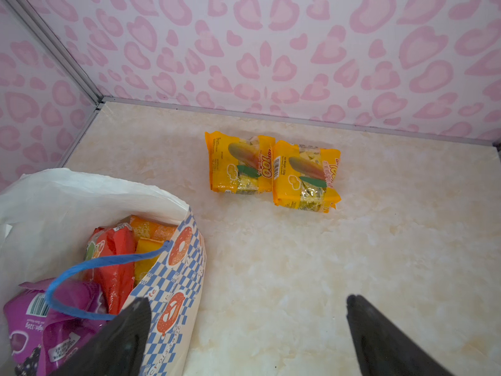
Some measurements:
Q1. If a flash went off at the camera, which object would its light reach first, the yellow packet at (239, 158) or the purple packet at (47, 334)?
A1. The purple packet.

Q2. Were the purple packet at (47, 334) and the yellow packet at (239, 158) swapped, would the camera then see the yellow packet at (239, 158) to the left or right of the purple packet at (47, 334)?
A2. Left.

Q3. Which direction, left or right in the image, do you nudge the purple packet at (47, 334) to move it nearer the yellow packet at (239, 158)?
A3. Right.

